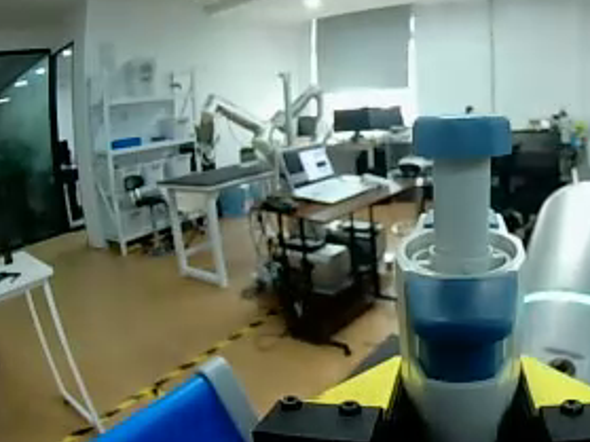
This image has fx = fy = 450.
Input: Report the point-to-point distance between the spot at pixel (166, 381) and the spot at pixel (144, 400).
[A] 0.27 m [B] 0.42 m [C] 0.18 m [D] 0.64 m
Output: C
Input: Report the point-to-point distance between the spot at pixel (113, 347) and the spot at pixel (546, 37).
[A] 8.24 m [B] 5.09 m
Output: B
Input: Report the point-to-point distance between the spot at pixel (146, 98) and the spot at pixel (271, 284).
[A] 1.21 m [B] 5.52 m [C] 2.58 m
Output: C
Input: Check whether the distance from the camera to the spot at pixel (144, 400) exceeds 1 m.
[A] No [B] Yes
Output: B
Input: Tell me the distance from the viewpoint to the spot at pixel (282, 299).
[A] 5.94 m [B] 2.81 m [C] 12.55 m
Output: B
Input: quick q: the spot at pixel (546, 37) under 2 m from the cam?
[A] No [B] Yes
Output: A
